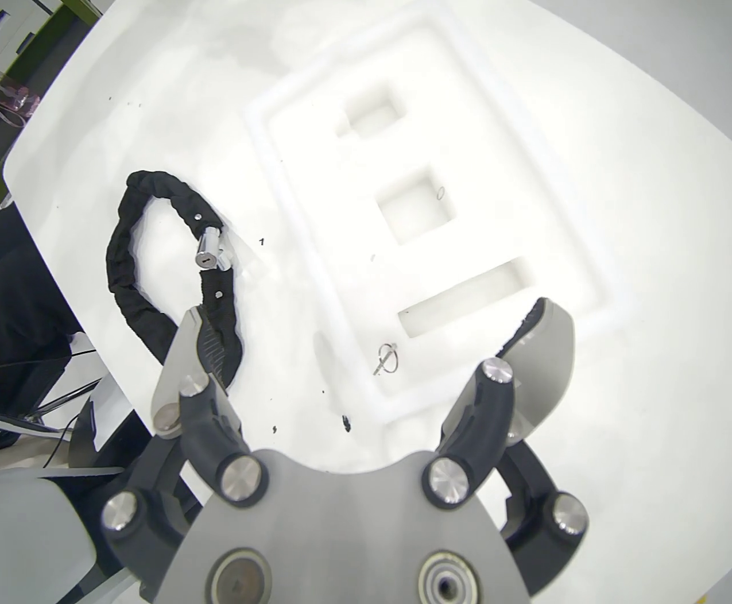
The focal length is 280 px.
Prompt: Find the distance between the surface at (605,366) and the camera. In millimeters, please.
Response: 217 millimetres.

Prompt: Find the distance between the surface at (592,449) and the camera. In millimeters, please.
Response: 217 millimetres.

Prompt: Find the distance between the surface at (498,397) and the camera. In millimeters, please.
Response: 73 millimetres.

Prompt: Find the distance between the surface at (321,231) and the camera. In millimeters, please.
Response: 224 millimetres.

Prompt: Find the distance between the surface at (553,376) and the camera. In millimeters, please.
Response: 77 millimetres.

